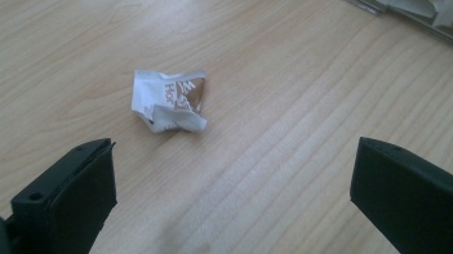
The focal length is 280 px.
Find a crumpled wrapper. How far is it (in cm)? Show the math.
Location: (171, 99)
Opposite edges: (132, 101), (200, 101)
Apparent size = 200 - 132 = 68 px
Physical size ≈ 4.3 cm
Depth = focal length · physical size / apparent size = 280 · 4.3 / 68 = 17.7 cm
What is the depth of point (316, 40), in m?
0.203
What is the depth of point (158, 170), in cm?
16.2
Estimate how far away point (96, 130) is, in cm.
17.6
